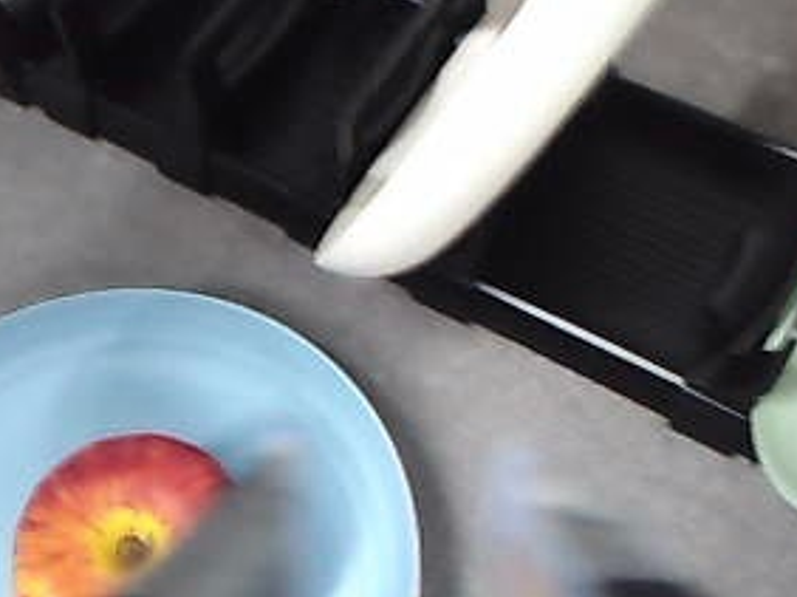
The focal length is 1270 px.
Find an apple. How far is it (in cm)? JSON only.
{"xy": [125, 499], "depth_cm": 35.8}
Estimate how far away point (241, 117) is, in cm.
49.0
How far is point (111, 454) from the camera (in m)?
0.364
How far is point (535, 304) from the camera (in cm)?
44.9
